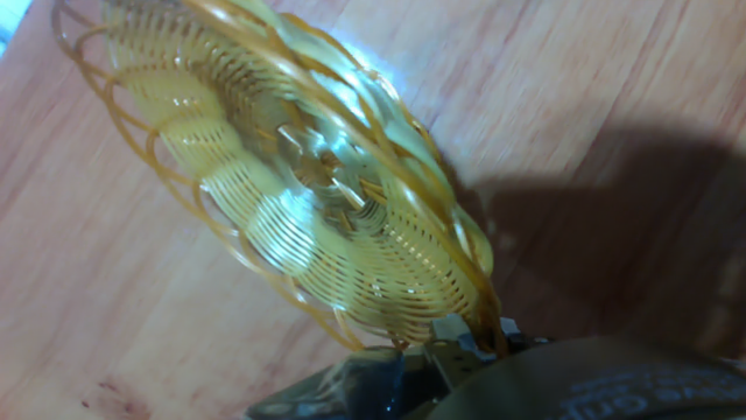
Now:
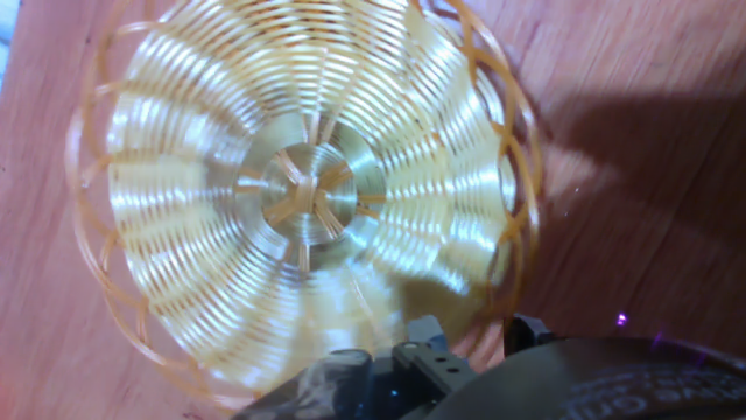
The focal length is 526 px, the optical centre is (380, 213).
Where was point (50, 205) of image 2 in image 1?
[13, 182]
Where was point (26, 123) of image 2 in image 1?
[8, 108]
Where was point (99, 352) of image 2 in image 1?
[28, 320]
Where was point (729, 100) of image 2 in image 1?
[559, 188]
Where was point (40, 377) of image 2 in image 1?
out of view
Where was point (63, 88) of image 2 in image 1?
[51, 86]
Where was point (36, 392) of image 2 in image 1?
out of view
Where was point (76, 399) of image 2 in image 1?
out of view
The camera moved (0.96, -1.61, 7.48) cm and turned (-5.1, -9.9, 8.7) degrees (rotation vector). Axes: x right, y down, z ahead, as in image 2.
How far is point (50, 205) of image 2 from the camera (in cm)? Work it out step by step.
Match in image 1: (13, 182)
Lens distortion: small
Corrected for the turn = (13, 182) rotated by (5.1, 9.9, -8.7) degrees = (129, 184)
Parallax in x = 129 - 50 = 79 px
Pixels from centre = 129 - 380 = -251 px
Depth = (focal length * move right - pixels from centre * move ahead) / parallax = (526 * 0.96 - (-251) * 7.48) / 79 = (504.96 - (-1877.48)) / 79 = 2382.44 / 79 = 30.2 cm
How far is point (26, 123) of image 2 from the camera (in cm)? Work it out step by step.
Match in image 1: (8, 108)
Lens distortion: small
Corrected for the turn = (8, 108) rotated by (5.1, 9.9, -8.7) degrees = (112, 118)
Parallax in x = 112 - 26 = 86 px
Pixels from centre = 112 - 380 = -268 px
Depth = (focal length * move right - pixels from centre * move ahead) / parallax = (526 * 0.96 - (-268) * 7.48) / 86 = (504.96 - (-2004.64)) / 86 = 2509.6 / 86 = 29.2 cm
